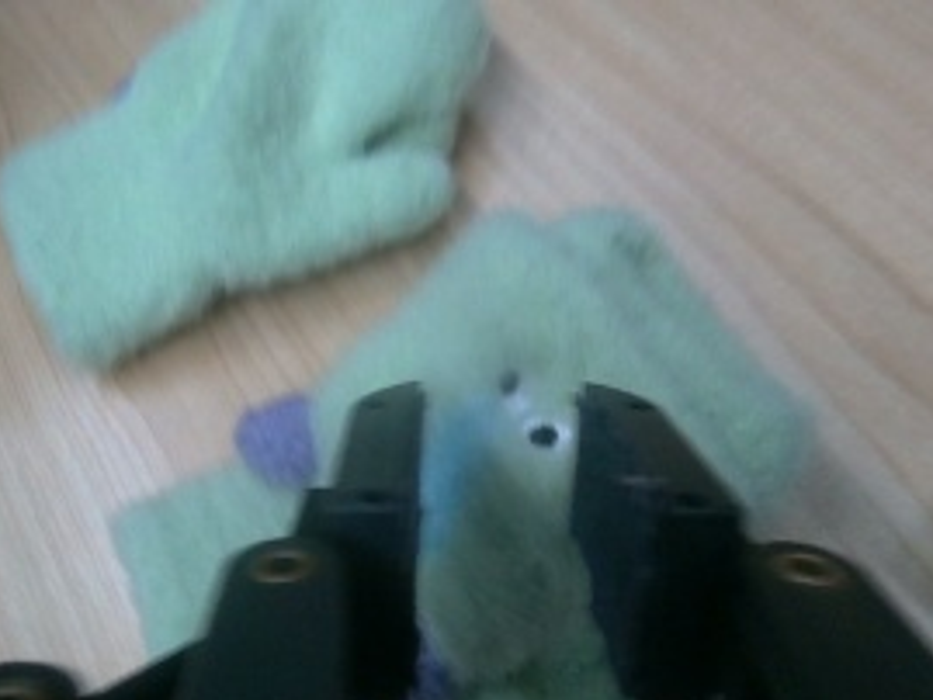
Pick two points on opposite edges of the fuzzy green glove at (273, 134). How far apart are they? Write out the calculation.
True span ≈ 10.5 cm
Opposite edges: (12, 248), (486, 42)
Span in pixels = √((486 − 12)² + (248 − 42)²) = 517 px
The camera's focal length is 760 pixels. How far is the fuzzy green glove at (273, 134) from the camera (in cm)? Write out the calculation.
Depth = focal length × true span ÷ span in pixels = 760 × 10.5 ÷ 517 = 15.4 cm
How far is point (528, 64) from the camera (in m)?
0.174
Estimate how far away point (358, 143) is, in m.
0.148
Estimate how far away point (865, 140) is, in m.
0.155
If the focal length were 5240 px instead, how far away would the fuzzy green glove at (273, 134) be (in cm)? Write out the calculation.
Depth = focal length × true span ÷ span in pixels = 5240 × 10.5 ÷ 517 = 106.4 cm
